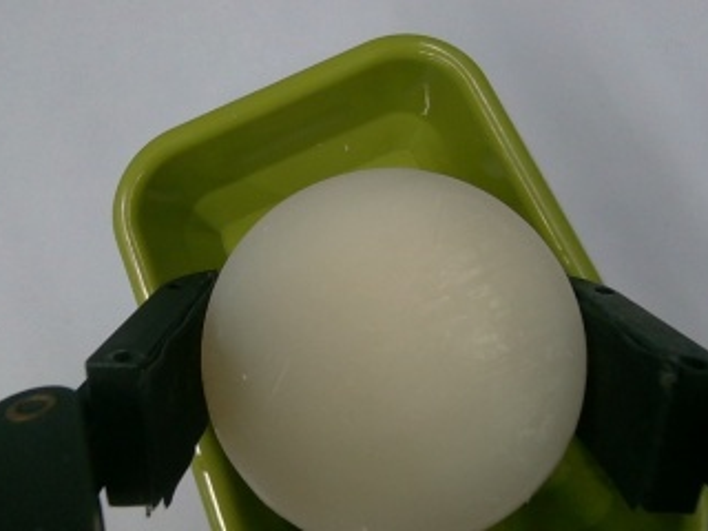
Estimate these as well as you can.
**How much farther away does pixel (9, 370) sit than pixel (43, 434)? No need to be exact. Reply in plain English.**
84 millimetres farther.

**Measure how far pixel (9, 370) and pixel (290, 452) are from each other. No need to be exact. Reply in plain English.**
Around 117 millimetres, point to point.

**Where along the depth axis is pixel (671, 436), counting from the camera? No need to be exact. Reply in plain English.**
66 millimetres or so.

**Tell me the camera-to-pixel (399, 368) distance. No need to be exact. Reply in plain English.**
The camera is 71 millimetres from pixel (399, 368).

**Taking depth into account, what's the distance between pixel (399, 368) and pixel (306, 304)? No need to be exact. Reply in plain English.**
~17 millimetres

